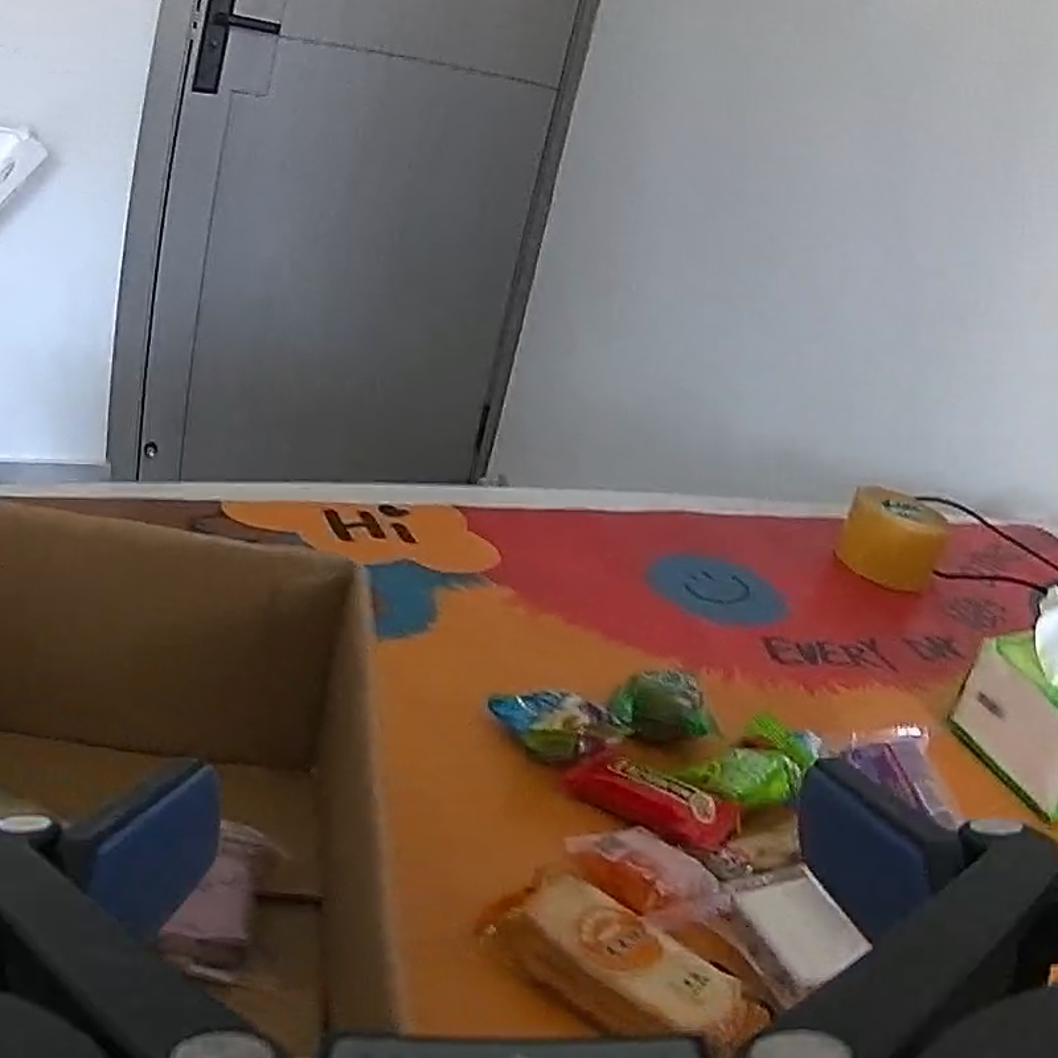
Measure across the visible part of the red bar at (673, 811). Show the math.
Physical size ≈ 7.1 cm
Edge pixels: (575, 765), (731, 838)
Apparent size = √((731 - 575)² + (838 - 765)²) = 172 px
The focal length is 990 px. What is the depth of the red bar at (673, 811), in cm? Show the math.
Distance from the camera = focal length × physical size / apparent size = 990 × 7.1 / 172 = 40.9 cm
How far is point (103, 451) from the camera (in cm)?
190.4
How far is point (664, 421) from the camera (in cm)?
164.8
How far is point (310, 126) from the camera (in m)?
1.767
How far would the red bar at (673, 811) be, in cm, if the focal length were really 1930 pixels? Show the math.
Distance from the camera = focal length × physical size / apparent size = 1930 × 7.1 / 172 = 79.7 cm
